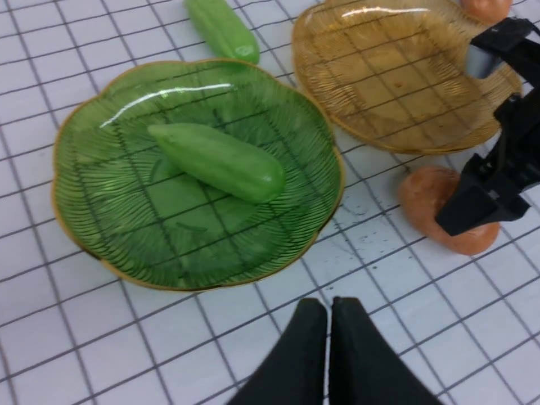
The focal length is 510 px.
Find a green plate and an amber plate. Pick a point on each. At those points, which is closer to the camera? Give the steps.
Green plate: at (126, 235), depth ≈ 44.0 cm
Amber plate: at (396, 84), depth ≈ 57.9 cm
Comparison: 44.0 < 57.9
Closer to the camera: green plate
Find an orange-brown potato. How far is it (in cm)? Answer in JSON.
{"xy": [426, 194], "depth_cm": 44.3}
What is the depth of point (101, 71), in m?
0.536
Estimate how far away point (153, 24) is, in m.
0.582
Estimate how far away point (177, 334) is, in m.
0.404
